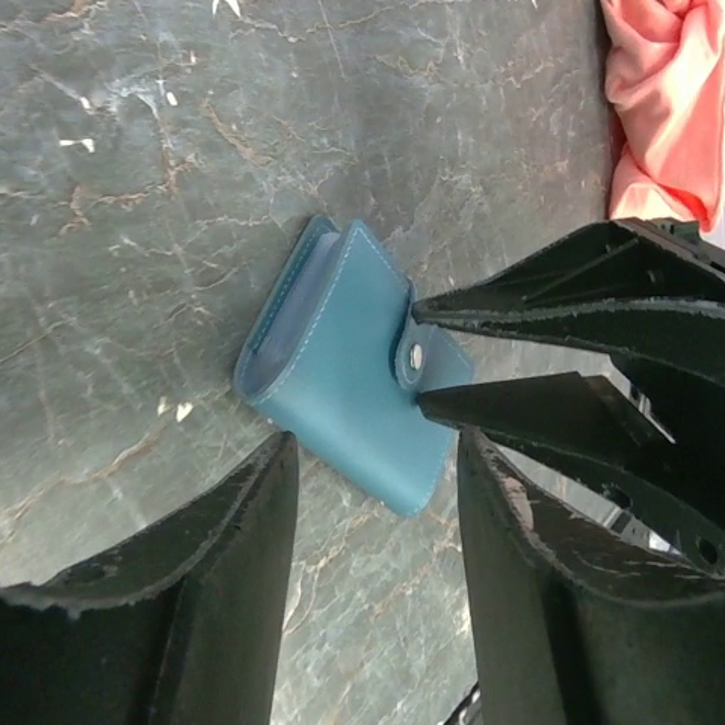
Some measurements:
toward the card holder at (x=339, y=363), the camera-relative depth direction for the pink cloth at (x=672, y=37): closer
Which way the card holder at (x=339, y=363) moves to reach the pink cloth at (x=672, y=37), left or right in the image: right.
Sliding the pink cloth at (x=672, y=37) over to the card holder at (x=339, y=363) would move it in the image in this vertical direction: down.
